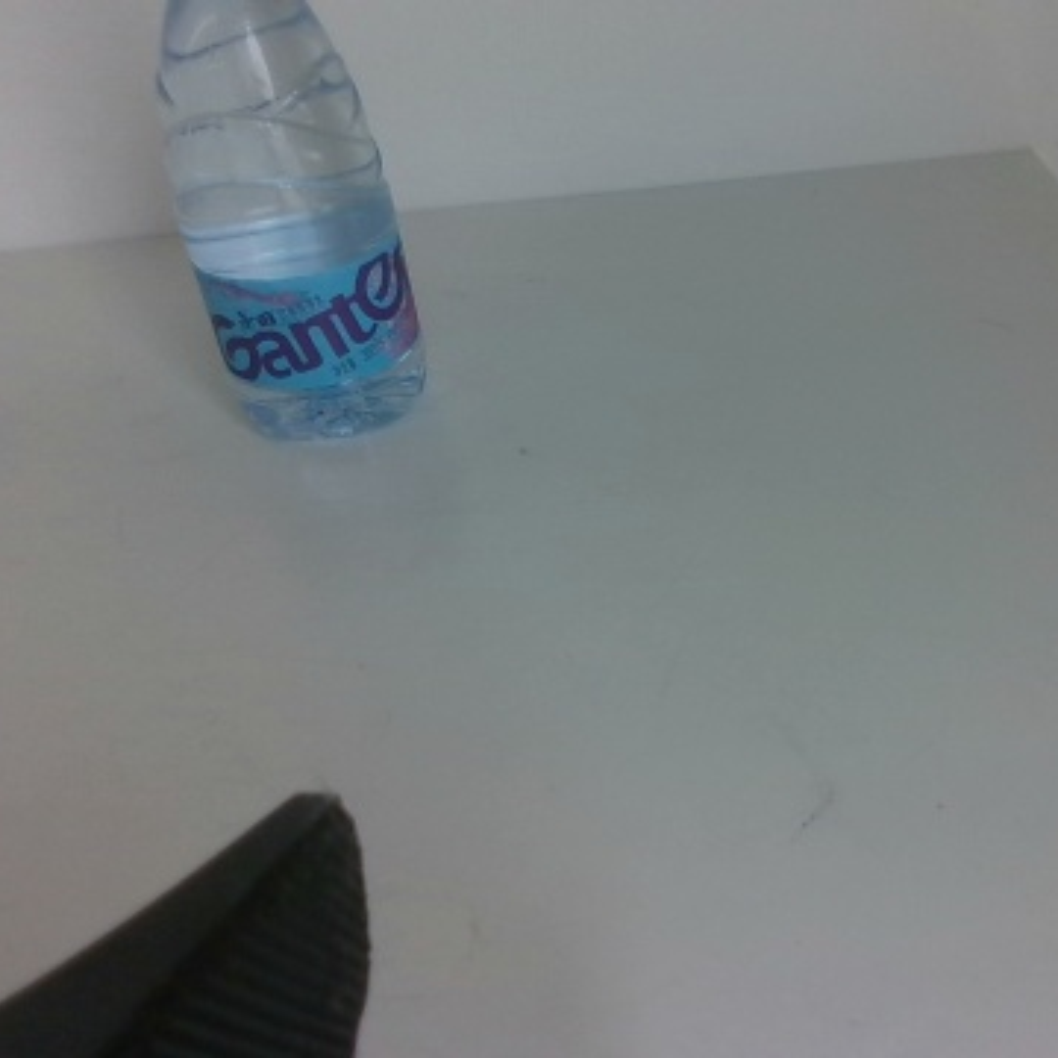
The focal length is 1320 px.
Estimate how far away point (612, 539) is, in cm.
40.2
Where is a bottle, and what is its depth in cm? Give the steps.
Position in the image: (274, 160)
Endpoints: (182, 237), (387, 186)
Apparent size = √((387 - 182)² + (237 - 186)²) = 211 px
Physical size ≈ 6.7 cm
Distance from the camera = focal length · physical size / apparent size = 1320 · 6.7 / 211 = 41.9 cm
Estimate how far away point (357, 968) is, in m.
0.116
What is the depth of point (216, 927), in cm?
9.0
